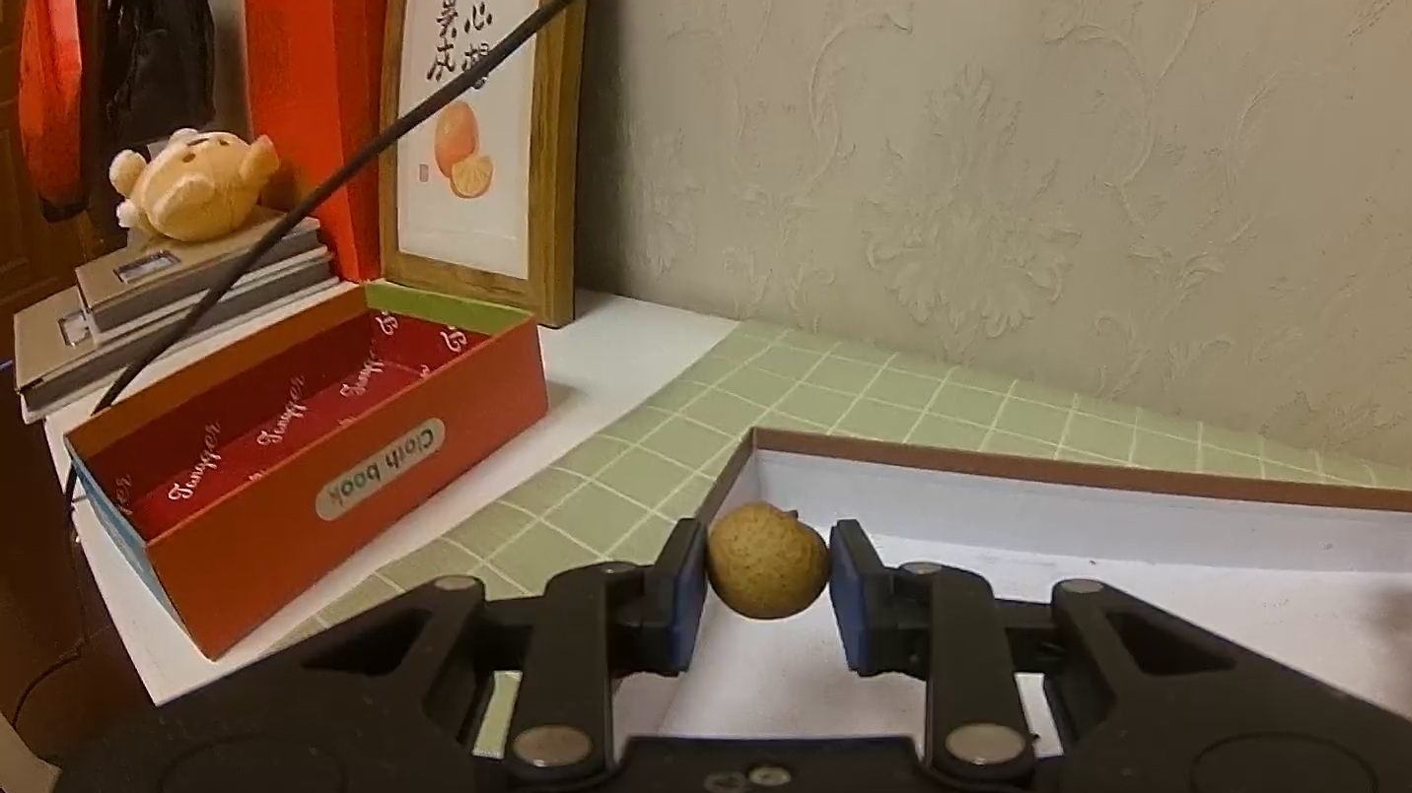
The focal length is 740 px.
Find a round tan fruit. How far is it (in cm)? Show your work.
Location: (770, 561)
Edge pixels: (766, 502), (771, 620)
Size in pixels = √((771 − 766)² + (620 − 502)²) = 118 px
True size ≈ 2.3 cm
Depth = focal length × true size / size in pixels = 740 × 2.3 / 118 = 14.4 cm
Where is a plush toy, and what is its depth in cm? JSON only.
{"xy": [193, 187], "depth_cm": 52.5}
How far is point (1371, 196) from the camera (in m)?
0.304
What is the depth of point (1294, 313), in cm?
35.2
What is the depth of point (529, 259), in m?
0.514
